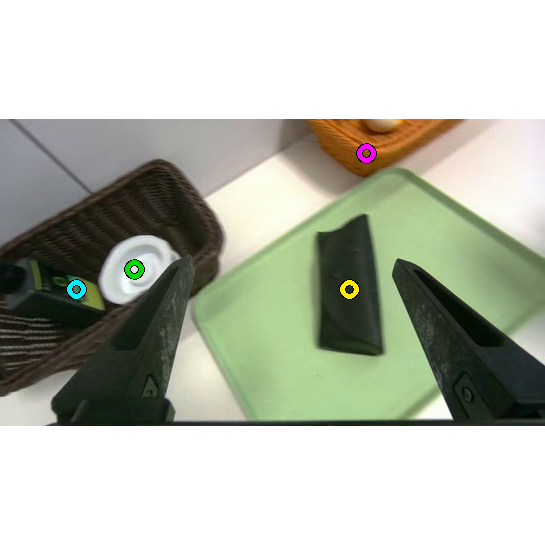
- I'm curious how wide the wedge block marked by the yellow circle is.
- Just about 6.9 cm.
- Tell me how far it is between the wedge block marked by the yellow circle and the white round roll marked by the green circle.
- Straight line: 29.2 cm.
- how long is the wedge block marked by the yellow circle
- 15.8 cm end to end.
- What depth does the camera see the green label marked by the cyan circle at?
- Roughly 36.0 cm from the viewpoint.
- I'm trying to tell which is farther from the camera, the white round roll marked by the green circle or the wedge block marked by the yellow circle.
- The white round roll.
